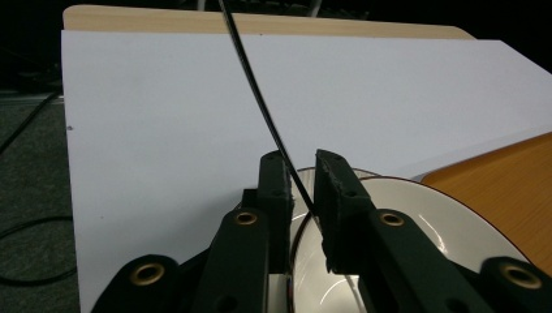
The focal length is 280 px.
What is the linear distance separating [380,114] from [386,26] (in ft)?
1.12

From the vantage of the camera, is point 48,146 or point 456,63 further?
point 48,146

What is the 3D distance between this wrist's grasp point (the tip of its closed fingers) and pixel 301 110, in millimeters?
176

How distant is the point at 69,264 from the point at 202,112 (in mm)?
741

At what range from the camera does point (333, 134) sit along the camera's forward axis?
0.27 meters

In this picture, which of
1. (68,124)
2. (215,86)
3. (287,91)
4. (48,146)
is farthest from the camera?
(48,146)

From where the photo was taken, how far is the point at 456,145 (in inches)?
12.32

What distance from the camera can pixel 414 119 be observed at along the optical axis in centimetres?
32.5

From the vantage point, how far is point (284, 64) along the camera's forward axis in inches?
12.96

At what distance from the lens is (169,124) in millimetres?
225

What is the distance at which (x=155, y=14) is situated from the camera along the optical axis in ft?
1.15

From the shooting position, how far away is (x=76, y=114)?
0.681 ft

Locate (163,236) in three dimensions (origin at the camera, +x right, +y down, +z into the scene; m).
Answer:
(-0.067, 0.047, 0.167)

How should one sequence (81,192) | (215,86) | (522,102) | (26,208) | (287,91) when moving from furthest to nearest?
(26,208)
(522,102)
(287,91)
(215,86)
(81,192)

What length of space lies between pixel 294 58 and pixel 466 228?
27.3 cm

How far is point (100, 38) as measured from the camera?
0.27 m

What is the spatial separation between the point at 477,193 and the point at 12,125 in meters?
1.26

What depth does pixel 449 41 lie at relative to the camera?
55.3cm

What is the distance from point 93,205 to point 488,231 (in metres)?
0.21

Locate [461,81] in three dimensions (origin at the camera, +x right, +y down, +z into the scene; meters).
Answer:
(0.288, -0.117, 0.436)

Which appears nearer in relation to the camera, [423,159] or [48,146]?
[423,159]

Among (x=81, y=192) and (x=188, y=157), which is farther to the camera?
(x=188, y=157)

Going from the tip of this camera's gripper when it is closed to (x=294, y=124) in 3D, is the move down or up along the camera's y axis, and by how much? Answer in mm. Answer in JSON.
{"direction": "up", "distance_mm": 37}

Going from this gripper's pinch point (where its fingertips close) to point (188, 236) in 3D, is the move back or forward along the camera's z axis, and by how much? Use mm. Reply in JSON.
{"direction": "forward", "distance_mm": 57}

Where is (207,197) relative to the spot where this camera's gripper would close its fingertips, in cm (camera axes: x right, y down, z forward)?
(-5.6, 2.0, 7.8)

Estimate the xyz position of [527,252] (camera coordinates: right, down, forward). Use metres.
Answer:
(0.204, 0.077, 0.228)

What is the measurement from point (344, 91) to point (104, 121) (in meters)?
0.24
